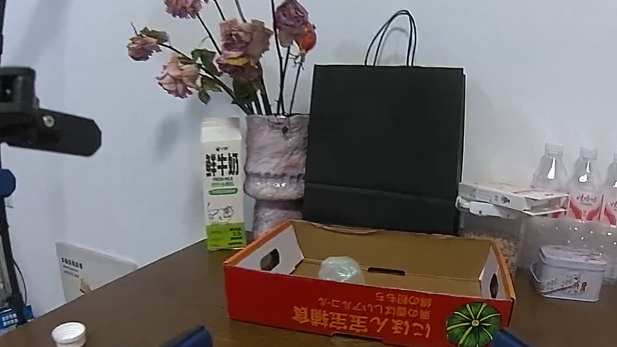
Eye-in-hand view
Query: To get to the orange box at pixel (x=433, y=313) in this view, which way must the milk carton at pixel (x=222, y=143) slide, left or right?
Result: right
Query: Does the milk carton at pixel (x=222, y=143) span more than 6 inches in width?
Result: no
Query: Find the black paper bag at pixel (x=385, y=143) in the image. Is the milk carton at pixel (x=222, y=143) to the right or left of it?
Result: left
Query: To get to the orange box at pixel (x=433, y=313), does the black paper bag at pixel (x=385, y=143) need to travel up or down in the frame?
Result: down
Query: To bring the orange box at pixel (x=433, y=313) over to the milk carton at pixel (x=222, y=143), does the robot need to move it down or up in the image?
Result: up
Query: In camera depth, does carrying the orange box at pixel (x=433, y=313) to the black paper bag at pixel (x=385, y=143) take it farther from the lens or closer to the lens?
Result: farther
